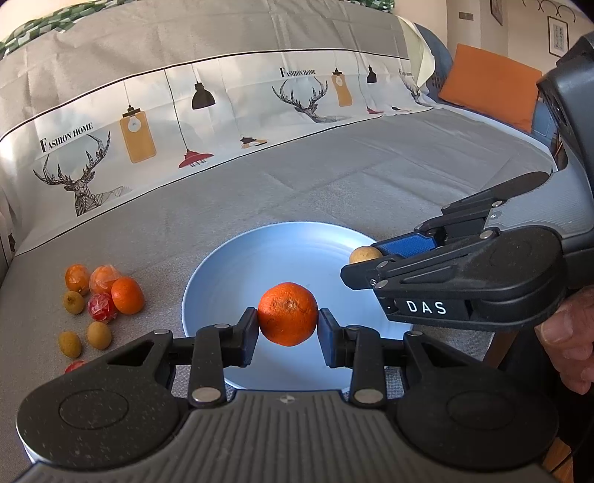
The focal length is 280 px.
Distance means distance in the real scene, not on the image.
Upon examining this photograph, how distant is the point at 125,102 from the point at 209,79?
0.665 ft

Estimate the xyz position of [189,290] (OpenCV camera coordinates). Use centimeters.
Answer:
(-8.7, 3.8, 23.1)

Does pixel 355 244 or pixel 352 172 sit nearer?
pixel 355 244

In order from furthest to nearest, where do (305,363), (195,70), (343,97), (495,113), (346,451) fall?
(495,113) > (343,97) > (195,70) > (305,363) > (346,451)

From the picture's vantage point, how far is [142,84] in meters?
0.46

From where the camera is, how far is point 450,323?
0.325 ft

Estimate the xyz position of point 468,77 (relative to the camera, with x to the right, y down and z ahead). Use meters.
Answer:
(0.921, -0.876, 0.992)

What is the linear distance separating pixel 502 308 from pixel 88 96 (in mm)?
676

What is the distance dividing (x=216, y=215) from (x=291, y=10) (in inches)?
26.85

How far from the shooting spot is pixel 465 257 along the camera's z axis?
10.2 centimetres

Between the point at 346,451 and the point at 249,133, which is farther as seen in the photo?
the point at 249,133

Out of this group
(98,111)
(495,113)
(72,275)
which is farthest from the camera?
(495,113)

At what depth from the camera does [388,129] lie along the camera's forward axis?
0.66m

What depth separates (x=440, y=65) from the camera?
1.04 metres

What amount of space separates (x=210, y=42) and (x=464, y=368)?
2.373 feet

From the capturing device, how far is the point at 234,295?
0.26 meters

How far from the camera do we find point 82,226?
0.38 metres

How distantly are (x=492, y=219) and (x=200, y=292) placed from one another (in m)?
0.23

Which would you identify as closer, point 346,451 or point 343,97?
point 346,451

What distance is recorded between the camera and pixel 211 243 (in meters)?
0.33

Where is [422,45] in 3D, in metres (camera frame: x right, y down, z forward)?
(0.620, -0.941, 0.917)

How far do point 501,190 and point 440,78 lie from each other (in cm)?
142.1

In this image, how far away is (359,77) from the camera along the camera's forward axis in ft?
2.55
